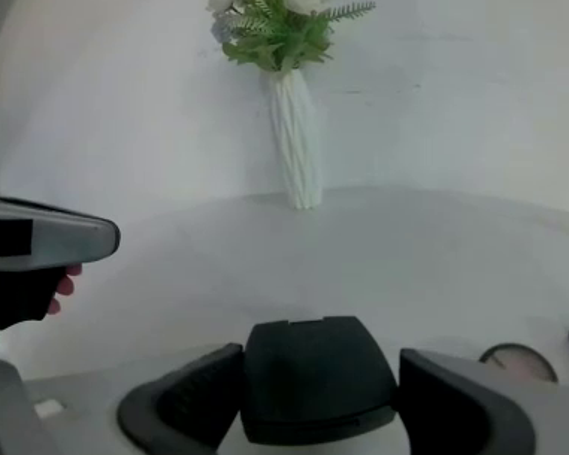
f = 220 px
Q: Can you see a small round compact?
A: Yes
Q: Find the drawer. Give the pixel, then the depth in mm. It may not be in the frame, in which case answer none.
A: none
